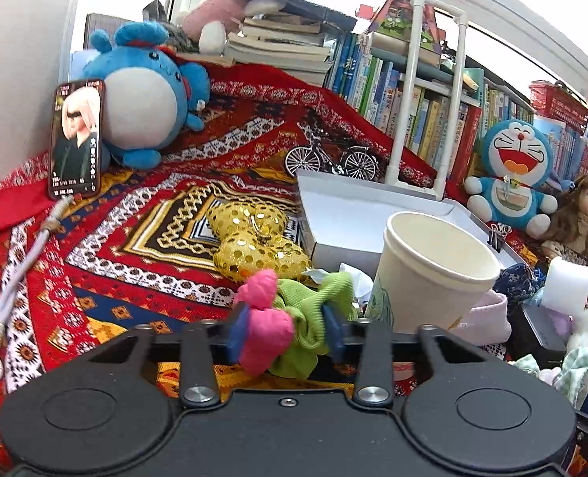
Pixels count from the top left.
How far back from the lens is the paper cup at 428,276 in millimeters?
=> 134 mm
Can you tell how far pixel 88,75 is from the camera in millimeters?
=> 300 mm
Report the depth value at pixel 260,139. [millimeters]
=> 519 mm
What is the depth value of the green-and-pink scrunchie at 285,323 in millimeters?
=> 144 mm
